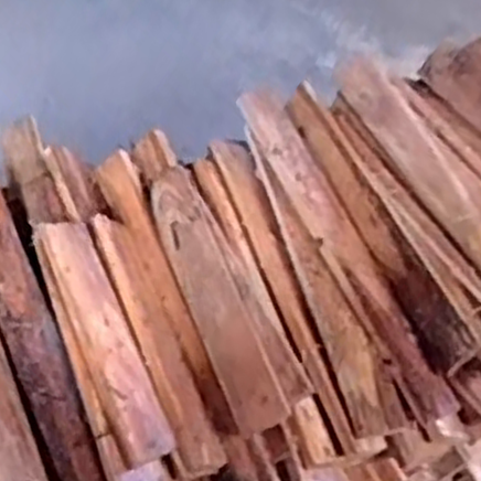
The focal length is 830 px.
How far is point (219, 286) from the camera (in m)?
1.046
